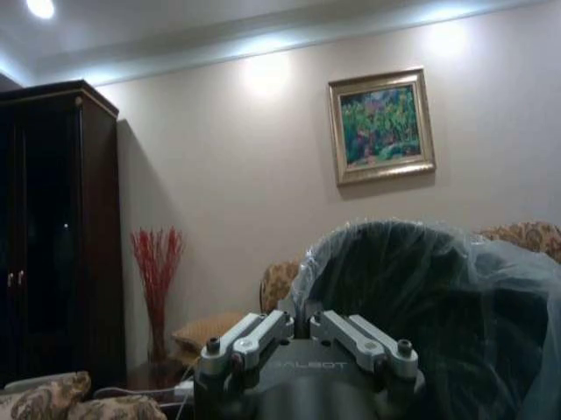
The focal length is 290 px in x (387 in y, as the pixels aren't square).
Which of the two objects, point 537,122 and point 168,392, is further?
point 537,122

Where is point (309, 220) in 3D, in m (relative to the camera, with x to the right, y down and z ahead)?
(0.212, 0.053, 2.331)

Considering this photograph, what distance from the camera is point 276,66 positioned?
8.092 feet

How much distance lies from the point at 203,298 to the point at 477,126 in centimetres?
248.7

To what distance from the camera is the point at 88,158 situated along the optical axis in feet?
6.75

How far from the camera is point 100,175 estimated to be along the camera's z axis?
7.118 feet

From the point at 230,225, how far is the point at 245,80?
0.96m

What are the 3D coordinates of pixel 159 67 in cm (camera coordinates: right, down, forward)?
(-110.4, -96.1, 251.1)

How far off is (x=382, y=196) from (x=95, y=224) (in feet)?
7.24

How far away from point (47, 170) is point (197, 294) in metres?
1.25

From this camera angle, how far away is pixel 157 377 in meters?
1.76

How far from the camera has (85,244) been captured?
1.96 metres

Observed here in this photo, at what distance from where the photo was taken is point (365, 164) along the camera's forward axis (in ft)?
7.73

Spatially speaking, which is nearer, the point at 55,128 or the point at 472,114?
the point at 55,128

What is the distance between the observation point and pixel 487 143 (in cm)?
232.1

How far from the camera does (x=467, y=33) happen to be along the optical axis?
2.41m

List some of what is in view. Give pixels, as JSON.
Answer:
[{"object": "trash bin", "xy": [411, 315]}]
